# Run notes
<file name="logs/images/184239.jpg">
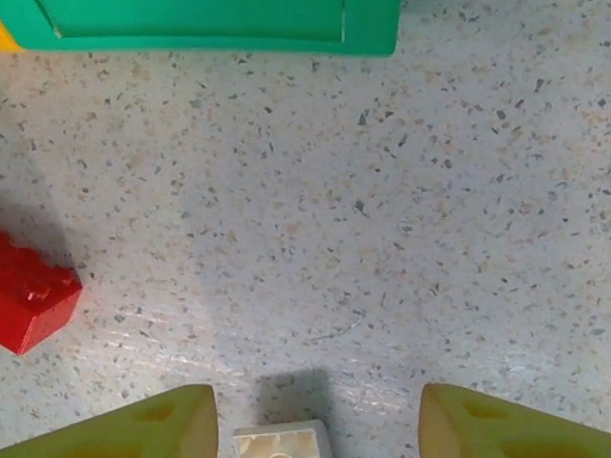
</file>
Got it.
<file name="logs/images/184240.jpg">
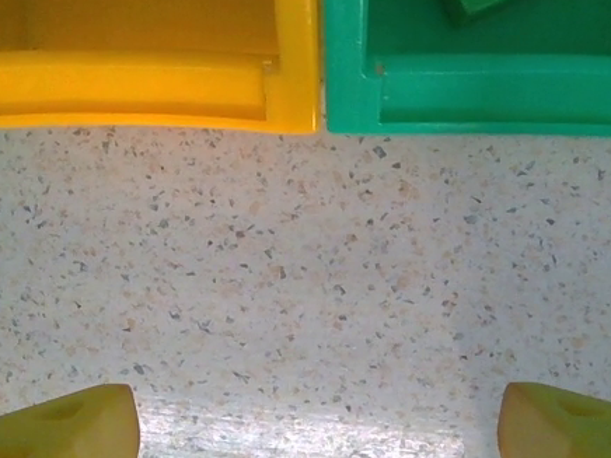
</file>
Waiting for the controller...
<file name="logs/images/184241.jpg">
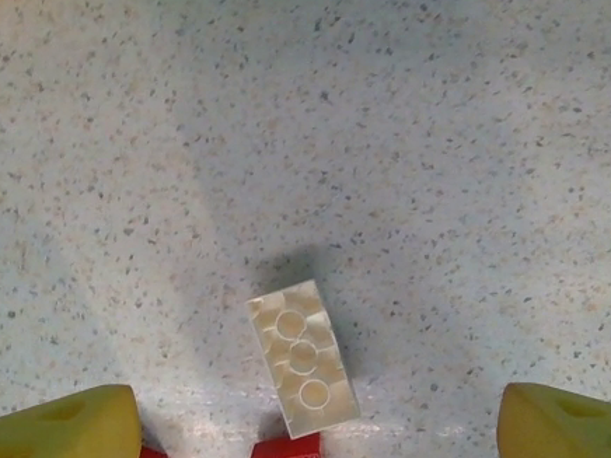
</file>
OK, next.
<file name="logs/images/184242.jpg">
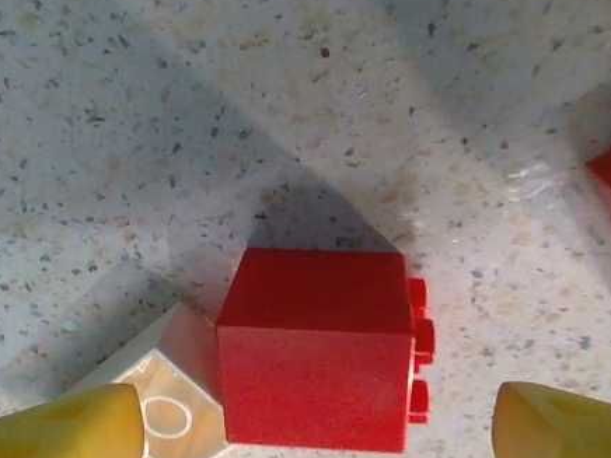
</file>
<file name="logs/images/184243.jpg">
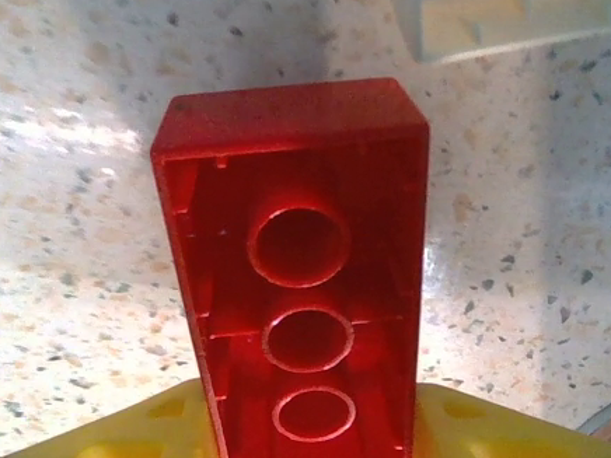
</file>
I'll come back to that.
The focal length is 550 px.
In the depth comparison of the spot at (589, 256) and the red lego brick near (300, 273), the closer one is the red lego brick near (300, 273).
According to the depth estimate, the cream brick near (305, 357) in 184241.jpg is 23.8 centimetres from the camera.
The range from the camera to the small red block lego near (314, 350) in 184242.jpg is 10.8 centimetres.
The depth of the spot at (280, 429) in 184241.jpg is 26.4 centimetres.
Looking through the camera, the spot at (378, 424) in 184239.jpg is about 22.2 centimetres away.
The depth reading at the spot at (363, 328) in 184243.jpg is 8.0 centimetres.
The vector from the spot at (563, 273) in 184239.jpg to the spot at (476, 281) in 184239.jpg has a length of 3.1 centimetres.
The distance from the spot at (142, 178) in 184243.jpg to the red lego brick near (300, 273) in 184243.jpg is 4.1 centimetres.
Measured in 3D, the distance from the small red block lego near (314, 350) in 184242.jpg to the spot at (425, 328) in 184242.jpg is 2.3 centimetres.
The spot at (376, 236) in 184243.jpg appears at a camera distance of 7.3 centimetres.
